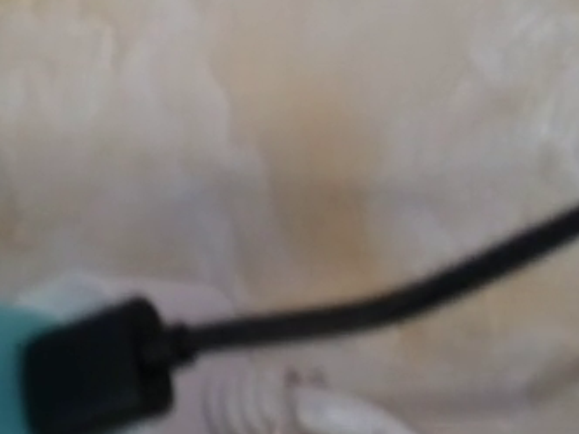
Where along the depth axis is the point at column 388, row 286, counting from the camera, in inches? Around 5 in.
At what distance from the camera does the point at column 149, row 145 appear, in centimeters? I'd say 16 cm.
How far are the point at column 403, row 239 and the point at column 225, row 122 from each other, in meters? Roughly 0.04 m.
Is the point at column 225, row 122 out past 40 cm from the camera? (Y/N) N
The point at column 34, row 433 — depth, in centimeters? 10 cm or so.
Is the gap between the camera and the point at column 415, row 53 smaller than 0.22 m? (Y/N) Y
